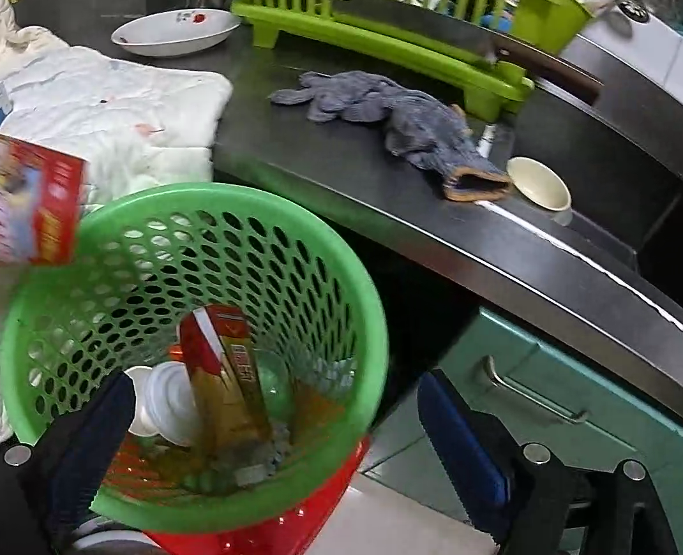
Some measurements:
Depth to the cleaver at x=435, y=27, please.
About 33.6 cm
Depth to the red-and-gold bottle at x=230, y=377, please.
About 34.1 cm
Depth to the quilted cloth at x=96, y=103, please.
About 31.7 cm
